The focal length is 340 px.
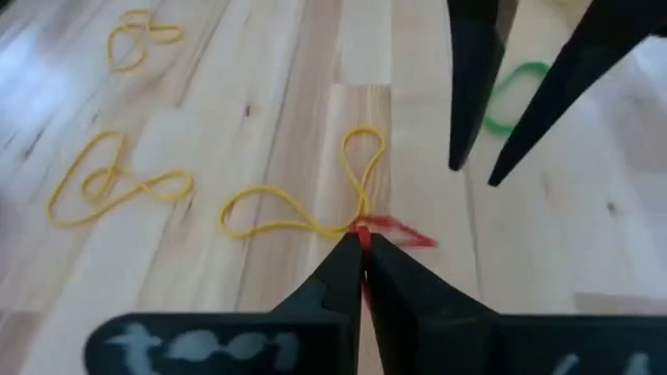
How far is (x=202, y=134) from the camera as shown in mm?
236

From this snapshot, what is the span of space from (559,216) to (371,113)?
5.14 inches

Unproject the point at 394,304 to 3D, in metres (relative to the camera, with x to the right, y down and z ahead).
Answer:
(0.013, 0.024, 0.072)

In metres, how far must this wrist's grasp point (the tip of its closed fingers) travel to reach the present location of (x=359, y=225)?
0.080

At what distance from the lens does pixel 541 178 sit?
0.199 metres

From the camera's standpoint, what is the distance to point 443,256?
178mm

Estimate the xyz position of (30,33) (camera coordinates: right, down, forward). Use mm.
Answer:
(-292, -151, 321)

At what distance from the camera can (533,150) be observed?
0.210 metres

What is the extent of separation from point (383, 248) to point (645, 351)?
0.060m

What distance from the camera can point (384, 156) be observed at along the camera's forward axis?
21.5 centimetres

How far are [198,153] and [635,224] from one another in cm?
26.2

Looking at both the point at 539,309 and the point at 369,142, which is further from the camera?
the point at 369,142

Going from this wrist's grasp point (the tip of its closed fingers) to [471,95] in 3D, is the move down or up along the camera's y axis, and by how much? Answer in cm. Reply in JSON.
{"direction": "up", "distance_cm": 5.5}

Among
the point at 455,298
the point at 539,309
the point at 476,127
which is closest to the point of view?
the point at 455,298

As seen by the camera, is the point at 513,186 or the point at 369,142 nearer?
the point at 513,186

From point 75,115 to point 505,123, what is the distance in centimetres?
31.5

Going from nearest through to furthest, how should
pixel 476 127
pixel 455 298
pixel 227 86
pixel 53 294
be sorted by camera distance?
1. pixel 455 298
2. pixel 476 127
3. pixel 53 294
4. pixel 227 86

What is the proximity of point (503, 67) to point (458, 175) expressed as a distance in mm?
111

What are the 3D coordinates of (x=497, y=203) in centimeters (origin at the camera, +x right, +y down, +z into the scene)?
(9.2, 0.7, 19.2)

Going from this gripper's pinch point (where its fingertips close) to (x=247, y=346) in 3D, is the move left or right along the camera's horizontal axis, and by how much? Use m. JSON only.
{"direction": "left", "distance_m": 0.019}

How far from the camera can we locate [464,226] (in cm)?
18.6

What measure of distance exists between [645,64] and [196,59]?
34.6 cm

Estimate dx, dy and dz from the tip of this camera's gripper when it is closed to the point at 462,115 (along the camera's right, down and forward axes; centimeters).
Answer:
(3.8, -4.8, 1.9)

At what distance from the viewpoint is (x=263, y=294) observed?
174mm

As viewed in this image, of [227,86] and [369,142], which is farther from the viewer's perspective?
[227,86]

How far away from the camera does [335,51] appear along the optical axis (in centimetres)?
27.5

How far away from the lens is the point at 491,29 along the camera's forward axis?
0.113 metres
